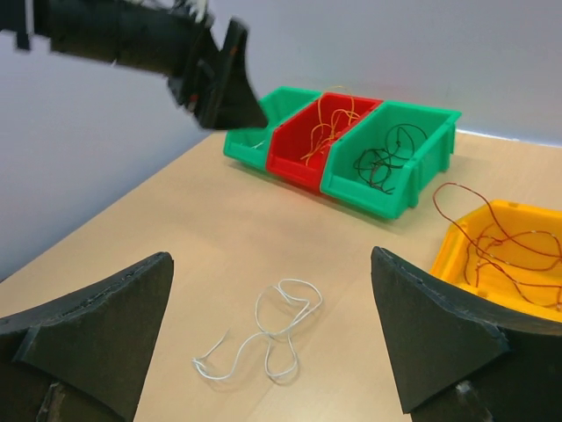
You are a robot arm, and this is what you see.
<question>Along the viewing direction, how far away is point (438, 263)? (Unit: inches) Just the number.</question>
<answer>14.0</answer>
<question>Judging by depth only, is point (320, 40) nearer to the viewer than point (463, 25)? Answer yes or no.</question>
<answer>No.</answer>
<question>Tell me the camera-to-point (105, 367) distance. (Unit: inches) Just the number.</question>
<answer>3.7</answer>
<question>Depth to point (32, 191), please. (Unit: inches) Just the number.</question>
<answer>24.3</answer>
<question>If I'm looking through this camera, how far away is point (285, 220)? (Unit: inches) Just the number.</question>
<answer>20.3</answer>
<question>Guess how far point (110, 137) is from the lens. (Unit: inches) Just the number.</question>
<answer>27.1</answer>
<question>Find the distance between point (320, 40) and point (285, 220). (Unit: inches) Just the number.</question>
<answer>14.4</answer>
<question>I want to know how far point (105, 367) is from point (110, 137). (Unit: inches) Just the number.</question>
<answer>27.3</answer>
